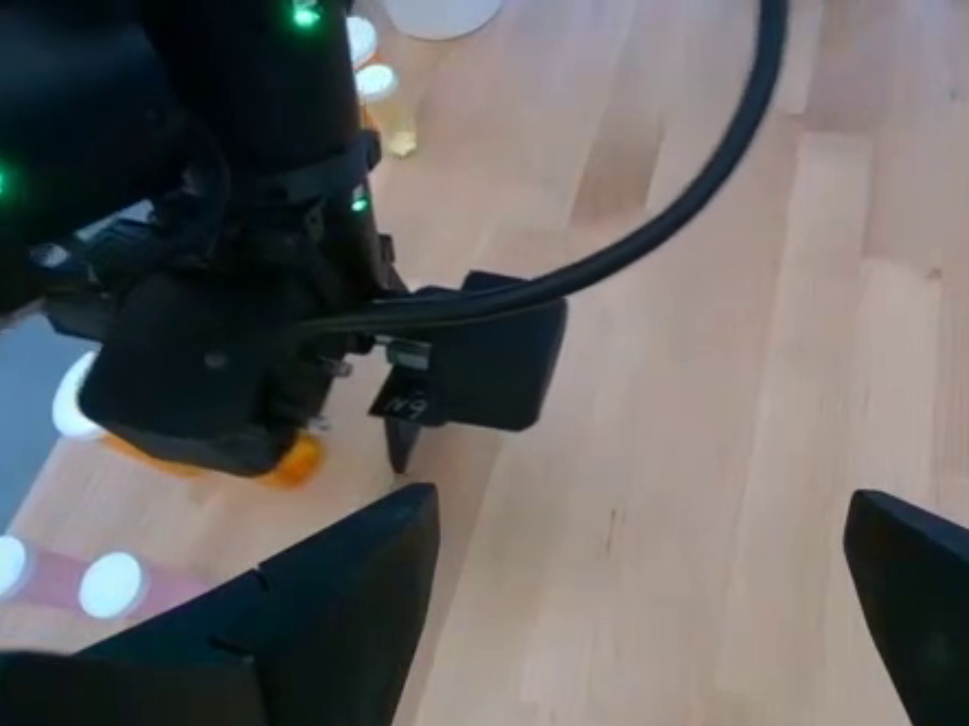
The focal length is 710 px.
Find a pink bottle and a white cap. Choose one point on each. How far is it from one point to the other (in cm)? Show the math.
Pink bottle: pixel (16, 571), depth: about 30.1 cm
White cap: pixel (115, 580), depth: about 29.3 cm
Offset in the image plane: about 4.7 cm
Depth offset = 30.1 - 29.3 = 0.8 cm
Straight-line distance = sqrt(offset in the image plane^2 + depth offset^2) = sqrt(4.7^2 + 0.8^2) = 4.8 cm
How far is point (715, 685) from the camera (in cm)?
34.9
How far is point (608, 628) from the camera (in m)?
0.365
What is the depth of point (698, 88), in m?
0.515
